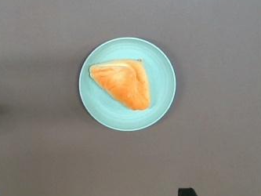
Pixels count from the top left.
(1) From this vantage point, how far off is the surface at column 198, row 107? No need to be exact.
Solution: 66 centimetres
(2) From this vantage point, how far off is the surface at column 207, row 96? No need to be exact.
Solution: 66 centimetres
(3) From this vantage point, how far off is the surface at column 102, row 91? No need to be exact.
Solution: 64 centimetres
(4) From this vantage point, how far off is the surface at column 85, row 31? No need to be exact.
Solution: 61 centimetres
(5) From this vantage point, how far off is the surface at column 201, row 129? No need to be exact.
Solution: 68 centimetres
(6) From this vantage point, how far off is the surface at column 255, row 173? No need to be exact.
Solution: 71 centimetres
